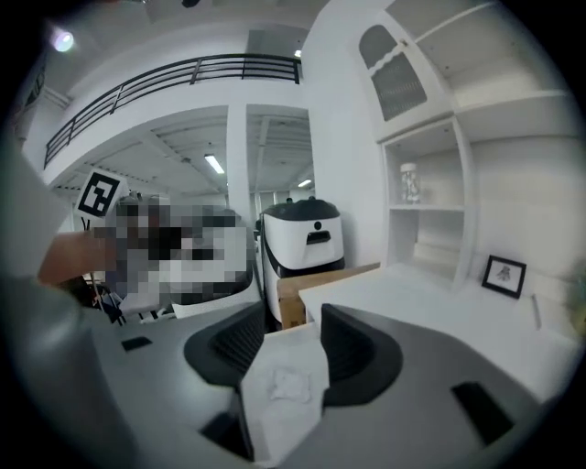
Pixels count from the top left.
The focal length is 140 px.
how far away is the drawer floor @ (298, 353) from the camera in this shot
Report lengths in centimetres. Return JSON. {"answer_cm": 37.4}
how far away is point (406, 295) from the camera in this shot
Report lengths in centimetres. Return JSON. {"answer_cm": 31.6}
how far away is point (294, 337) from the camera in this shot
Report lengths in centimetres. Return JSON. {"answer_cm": 39.6}
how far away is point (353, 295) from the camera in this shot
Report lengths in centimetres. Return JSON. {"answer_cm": 36.7}
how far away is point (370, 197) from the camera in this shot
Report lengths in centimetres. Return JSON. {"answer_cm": 79.5}
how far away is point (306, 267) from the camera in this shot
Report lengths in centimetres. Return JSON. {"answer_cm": 81.7}
